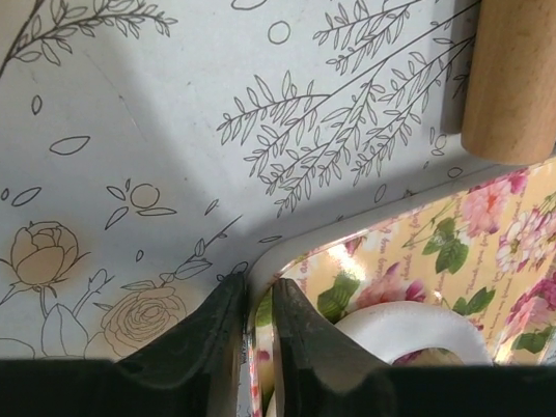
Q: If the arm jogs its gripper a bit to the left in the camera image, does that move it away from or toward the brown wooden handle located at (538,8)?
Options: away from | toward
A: away from
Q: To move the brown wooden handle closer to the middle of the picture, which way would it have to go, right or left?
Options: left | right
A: left
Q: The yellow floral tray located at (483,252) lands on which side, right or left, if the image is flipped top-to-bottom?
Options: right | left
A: right
